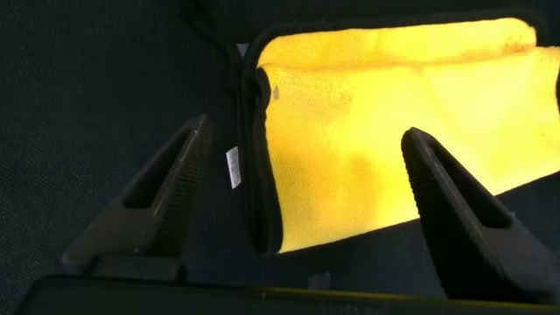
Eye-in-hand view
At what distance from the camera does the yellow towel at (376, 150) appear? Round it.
19 centimetres
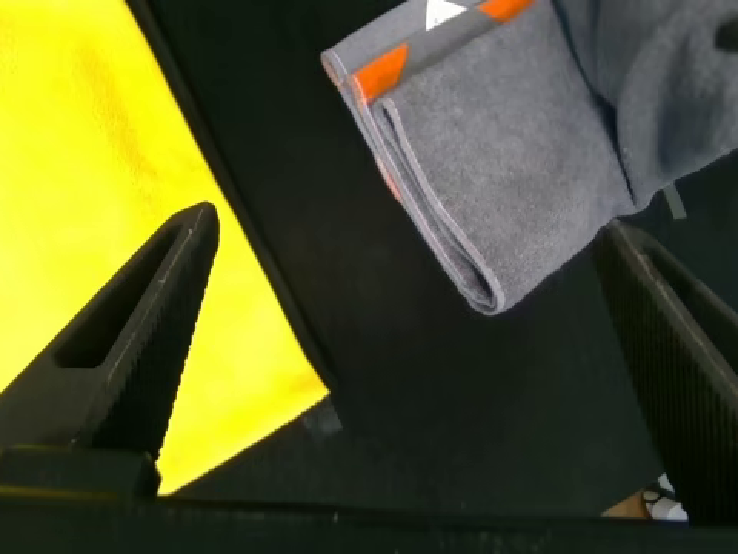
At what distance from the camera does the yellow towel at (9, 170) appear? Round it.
23 centimetres
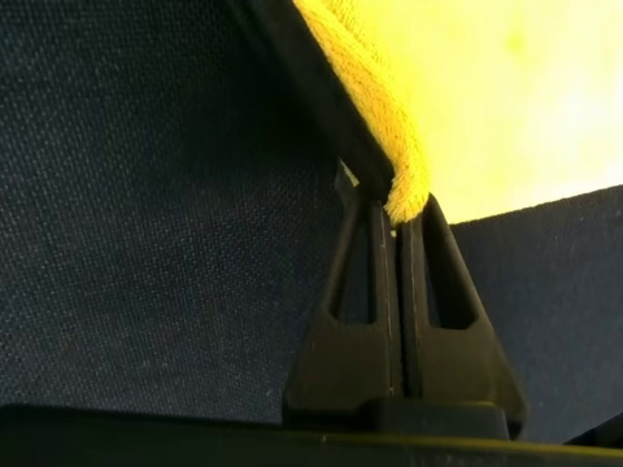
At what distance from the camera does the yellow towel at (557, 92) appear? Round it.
15 centimetres
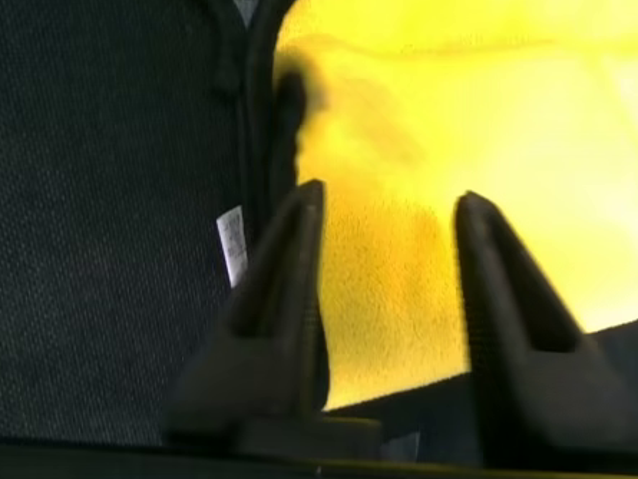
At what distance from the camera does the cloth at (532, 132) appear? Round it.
18 centimetres
